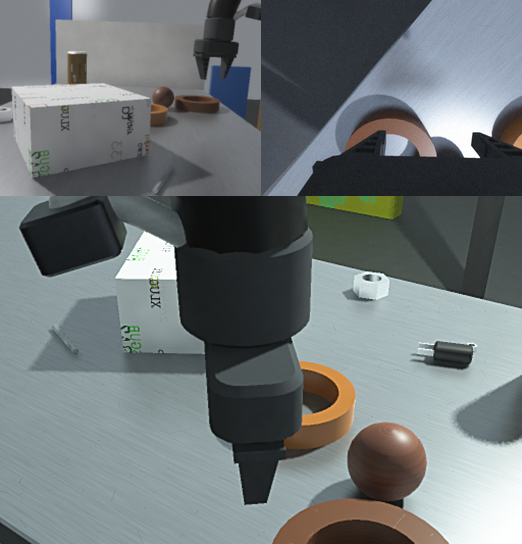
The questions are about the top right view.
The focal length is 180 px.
From the camera's point of view, which is nearer: the point at column 408, row 8 or the point at column 405, row 52?

The point at column 405, row 52.

The point at column 405, row 52 from the point at column 496, row 22, distance? No need to be exact.

Roughly 11 cm.

The point at column 373, row 62 is less than 60 cm from camera, true? True or false?

False.

What's the additional depth of the point at column 264, row 175 compared with the point at column 496, row 22? No need to be exact.

Roughly 94 cm.

How much is the distance from the point at column 264, row 175 to the point at column 490, row 3? No need to be exact.

Roughly 144 cm.

Estimate the distance that separates the point at column 373, row 62 and the point at column 408, row 8. No need to be exact.

Roughly 31 cm.

